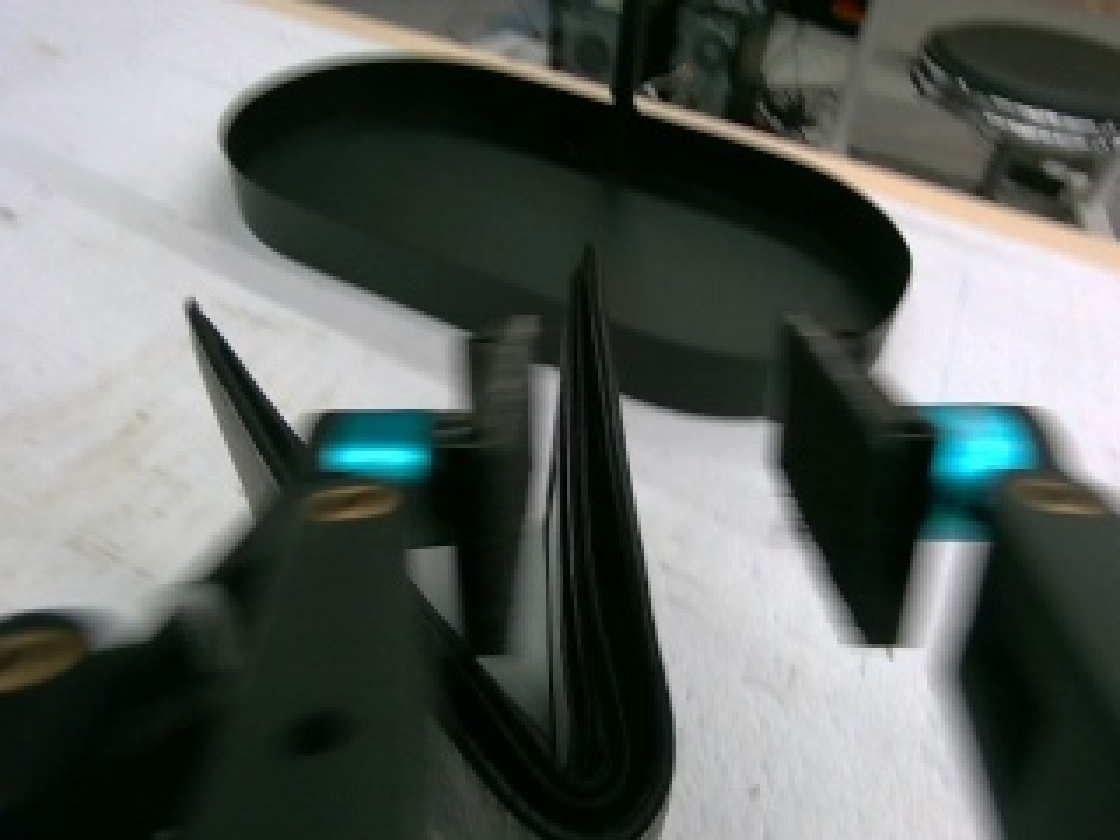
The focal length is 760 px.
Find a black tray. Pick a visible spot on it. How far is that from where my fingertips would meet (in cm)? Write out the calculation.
Where the fingertips would meet: at (657, 463), depth ≈ 11.2 cm
Black tray: at (435, 176), depth ≈ 36.3 cm
Ahead = object depth - fingertip depth = 36.3 - 11.2 = 25.1 cm
Right of the fingertips ≈ -8.6 cm
Down from the fingertips ≈ -12.2 cm
Total distance = √(ahead² + right² + down²) = √(25.1² + (-8.6)² + (-12.2)²) = 29.2 cm
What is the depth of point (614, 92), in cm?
34.7
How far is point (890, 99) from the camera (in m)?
2.12
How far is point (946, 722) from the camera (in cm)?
19.3
